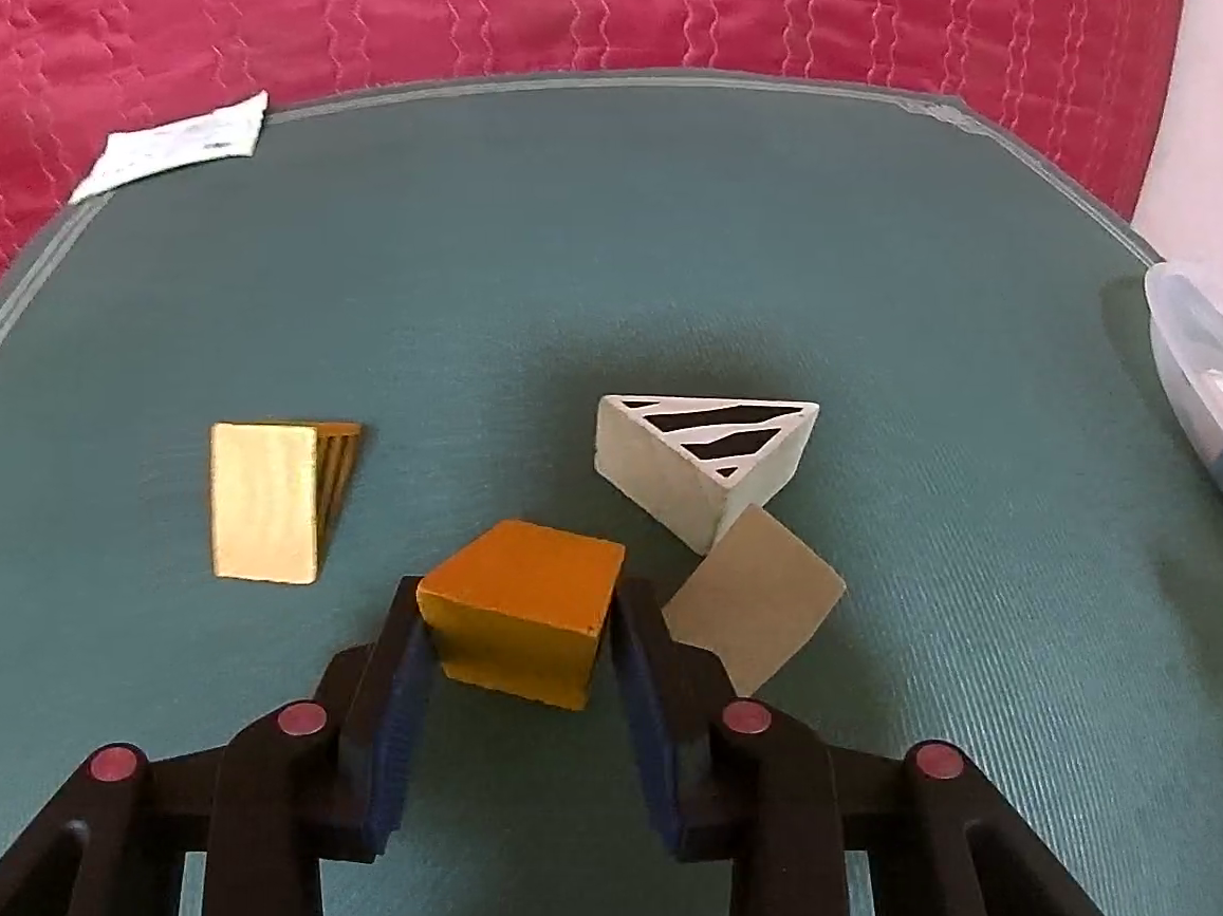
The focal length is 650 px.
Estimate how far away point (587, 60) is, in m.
0.486
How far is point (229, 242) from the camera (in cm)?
29.1
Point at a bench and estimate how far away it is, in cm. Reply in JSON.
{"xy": [1001, 739], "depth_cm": 11.5}
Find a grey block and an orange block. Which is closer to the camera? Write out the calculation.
Grey block: at (759, 597), depth ≈ 13.2 cm
Orange block: at (526, 605), depth ≈ 10.2 cm
Depths: 10.2 < 13.2
Closer: orange block
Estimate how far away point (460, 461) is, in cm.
18.7
